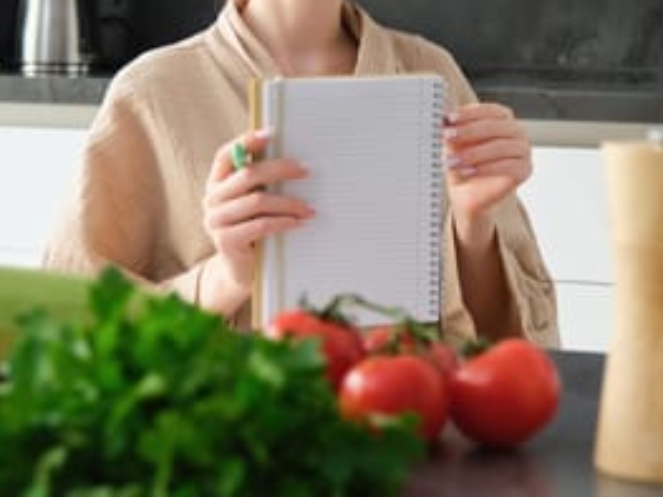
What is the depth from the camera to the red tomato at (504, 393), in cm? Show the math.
Opposite edges: (448, 392), (561, 392)
Real span across the view ≈ 6.5 cm
Span in the image = 561 - 448 = 113 px
Focal length ≈ 1690 px
Distance = focal length * real span / span in the image = 1690 * 6.5 / 113 = 97.2 cm
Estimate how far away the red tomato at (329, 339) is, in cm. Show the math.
Opposite edges: (282, 312), (349, 369)
Real span across the view ≈ 5.0 cm
Span in the image = sqrt((349 - 282)^2 + (369 - 312)^2) = 88 px
Distance = focal length * real span / span in the image = 1690 * 5.0 / 88 = 96.0 cm
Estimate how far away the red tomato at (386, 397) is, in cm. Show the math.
Opposite edges: (338, 397), (448, 397)
Real span across the view ≈ 5.9 cm
Span in the image = 448 - 338 = 110 px
Distance = focal length * real span / span in the image = 1690 * 5.9 / 110 = 90.6 cm
